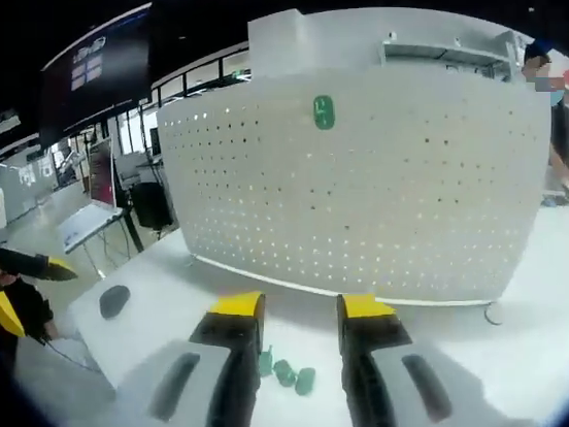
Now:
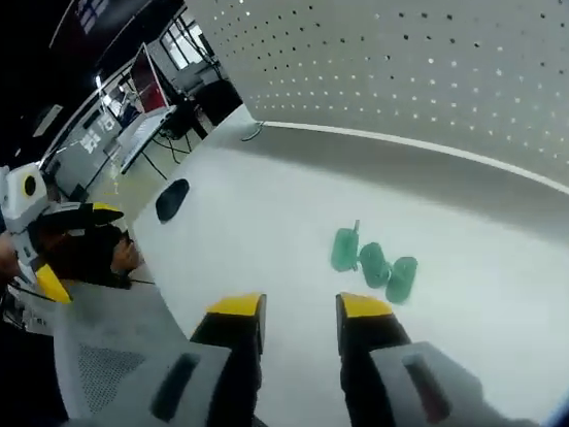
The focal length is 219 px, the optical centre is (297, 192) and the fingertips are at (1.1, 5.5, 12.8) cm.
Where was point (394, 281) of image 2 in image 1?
[300, 382]
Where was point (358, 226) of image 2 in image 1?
[271, 349]
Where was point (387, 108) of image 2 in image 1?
[293, 265]
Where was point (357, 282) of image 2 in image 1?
[273, 383]
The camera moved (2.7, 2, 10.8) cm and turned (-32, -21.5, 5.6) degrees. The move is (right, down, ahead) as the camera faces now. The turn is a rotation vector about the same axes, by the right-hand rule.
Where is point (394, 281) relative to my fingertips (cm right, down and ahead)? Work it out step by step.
Same point in image 1: (300, 382)
Lens distortion: too large to triangulate
Estimated depth ≈ 17.0 cm
Right of the camera ≈ 8.6 cm
Down from the camera ≈ 8.0 cm
From the fingertips = (right, down, depth) - fingertips = (8.6, 8.0, 17.0) - (1.1, 5.5, 12.8) = (7.5, 2.5, 4.2) cm
Between the fingers? no
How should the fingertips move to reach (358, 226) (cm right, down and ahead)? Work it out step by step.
Same point in image 1: (271, 349)
Lens distortion: too large to triangulate
Estimated depth ≈ 22.9 cm
Right of the camera ≈ 6.6 cm
Down from the camera ≈ 3.7 cm
From the fingertips = (right, down, depth) - fingertips = (6.6, 3.7, 22.9) - (1.1, 5.5, 12.8) = (5.5, -1.8, 10.1) cm
Between the fingers? no
